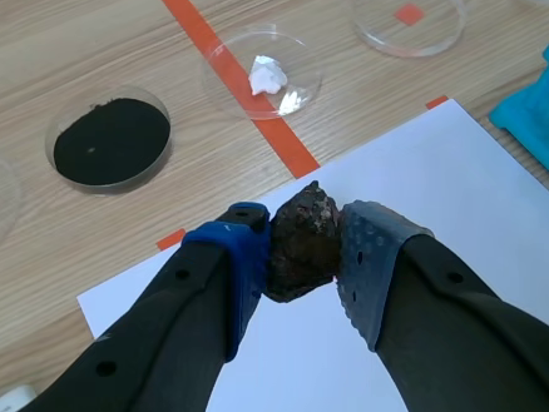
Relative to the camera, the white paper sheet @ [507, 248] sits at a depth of thirty-one centimetres.
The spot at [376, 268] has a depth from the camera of twelve centimetres.
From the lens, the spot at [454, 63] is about thirty-nine centimetres away.
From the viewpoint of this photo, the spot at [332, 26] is forty-one centimetres away.
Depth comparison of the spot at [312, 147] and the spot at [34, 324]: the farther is the spot at [312, 147].
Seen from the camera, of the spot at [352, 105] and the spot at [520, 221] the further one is the spot at [352, 105].
